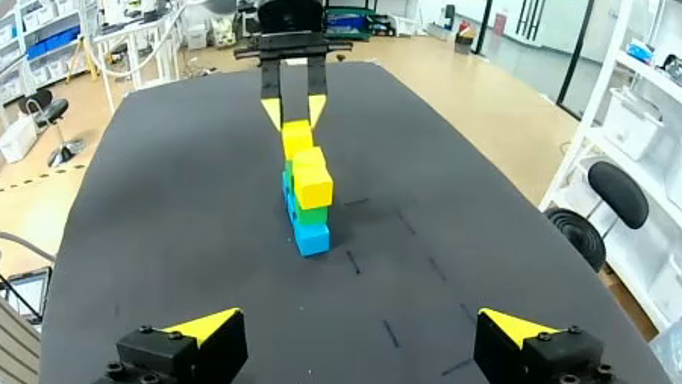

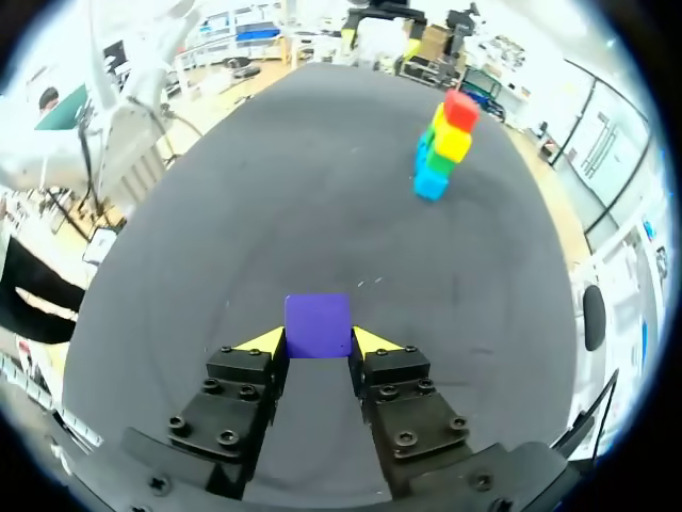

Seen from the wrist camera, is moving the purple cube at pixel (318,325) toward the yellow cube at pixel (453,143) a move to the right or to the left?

right

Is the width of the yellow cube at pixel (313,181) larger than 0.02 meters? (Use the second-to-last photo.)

Yes

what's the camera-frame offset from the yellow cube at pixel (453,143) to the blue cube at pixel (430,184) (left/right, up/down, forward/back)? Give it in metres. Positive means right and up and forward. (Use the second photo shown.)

(-0.012, -0.034, +0.046)

